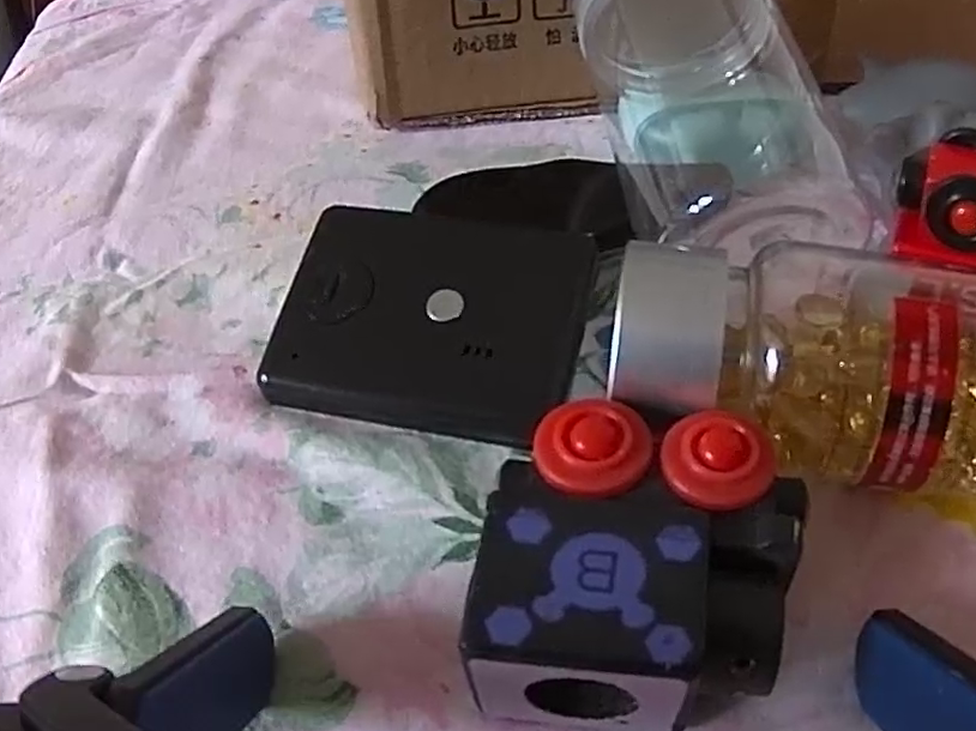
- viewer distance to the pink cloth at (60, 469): 7 inches
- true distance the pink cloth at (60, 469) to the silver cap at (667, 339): 5 inches
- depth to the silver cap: 6 inches
